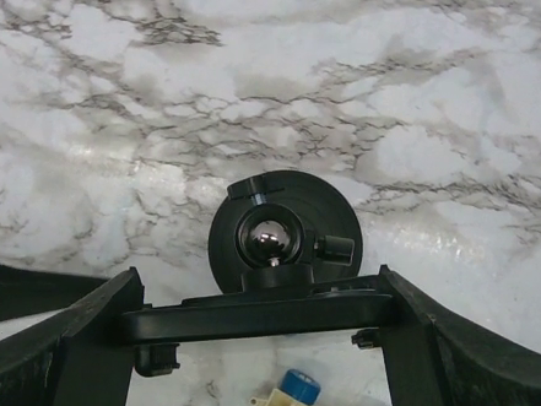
[request] Find the depth of the point at x=3, y=188.
A: 8.8 inches
B: 15.0 inches
[reply] B
[request] please estimate depth for the point at x=50, y=399
A: 2.3 inches
B: 3.4 inches
C: 1.5 inches
[reply] B
[request] Depth reading at the point at x=378, y=321?
A: 9.2 inches
B: 4.5 inches
[reply] B
[request] Camera-to-point at x=146, y=22 range?
A: 15.2 inches
B: 10.8 inches
[reply] A
[request] I'd like the distance from the camera to the point at x=480, y=47.
A: 4.7 inches
B: 8.2 inches
C: 14.3 inches
D: 2.7 inches
[reply] C
[request] Looking at this photo, what's the depth of the point at x=428, y=266?
A: 23.7 inches
B: 13.7 inches
[reply] B
